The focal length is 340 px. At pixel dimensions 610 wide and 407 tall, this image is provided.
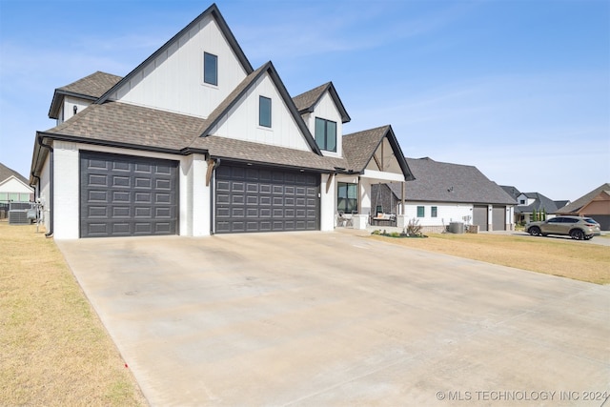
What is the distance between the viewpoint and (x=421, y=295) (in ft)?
24.4

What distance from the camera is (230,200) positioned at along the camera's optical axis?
48.8 feet

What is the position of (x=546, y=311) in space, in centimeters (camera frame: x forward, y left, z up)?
(684, -493, -220)

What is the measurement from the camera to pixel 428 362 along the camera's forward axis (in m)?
4.26

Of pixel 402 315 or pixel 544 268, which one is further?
pixel 544 268

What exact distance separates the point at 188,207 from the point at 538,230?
32.3 meters

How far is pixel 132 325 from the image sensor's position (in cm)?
495

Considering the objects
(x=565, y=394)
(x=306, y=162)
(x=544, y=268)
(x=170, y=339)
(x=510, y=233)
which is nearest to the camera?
(x=565, y=394)

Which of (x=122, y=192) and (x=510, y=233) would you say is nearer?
(x=122, y=192)

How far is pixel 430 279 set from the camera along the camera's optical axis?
9.03 m

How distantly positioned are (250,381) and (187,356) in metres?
1.02

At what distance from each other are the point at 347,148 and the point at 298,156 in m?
7.34

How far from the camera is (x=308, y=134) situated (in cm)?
1845

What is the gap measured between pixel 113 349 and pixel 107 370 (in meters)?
0.60

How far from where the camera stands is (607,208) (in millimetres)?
44250

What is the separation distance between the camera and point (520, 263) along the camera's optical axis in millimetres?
12617

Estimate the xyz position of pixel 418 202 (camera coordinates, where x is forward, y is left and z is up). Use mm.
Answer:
(32219, -10941, 92)

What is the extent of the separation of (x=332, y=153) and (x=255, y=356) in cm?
1784

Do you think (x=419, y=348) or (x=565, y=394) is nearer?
(x=565, y=394)

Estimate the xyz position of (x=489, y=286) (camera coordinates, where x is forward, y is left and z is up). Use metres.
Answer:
(8.70, -4.78, -2.15)

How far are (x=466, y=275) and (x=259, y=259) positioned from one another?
608 cm

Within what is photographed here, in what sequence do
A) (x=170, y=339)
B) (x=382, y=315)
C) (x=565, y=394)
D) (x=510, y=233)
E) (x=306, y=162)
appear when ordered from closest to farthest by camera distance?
1. (x=565, y=394)
2. (x=170, y=339)
3. (x=382, y=315)
4. (x=306, y=162)
5. (x=510, y=233)

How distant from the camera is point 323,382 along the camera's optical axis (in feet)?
12.1
